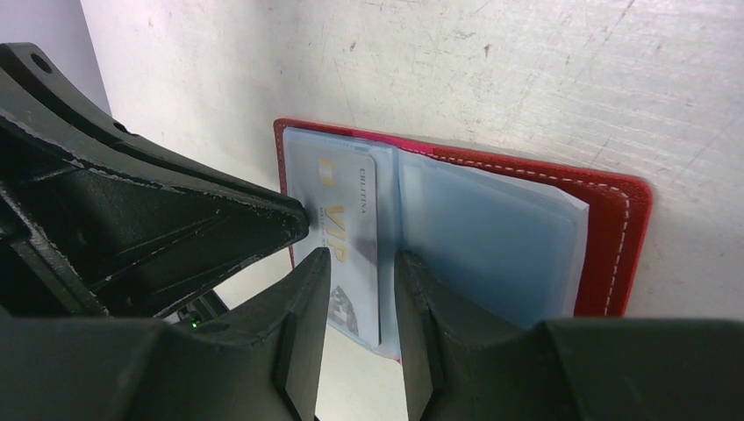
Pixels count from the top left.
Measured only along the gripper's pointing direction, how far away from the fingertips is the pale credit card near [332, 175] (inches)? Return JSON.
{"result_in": 1.3}
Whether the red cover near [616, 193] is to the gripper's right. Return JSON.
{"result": true}
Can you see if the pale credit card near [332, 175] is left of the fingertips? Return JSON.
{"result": true}
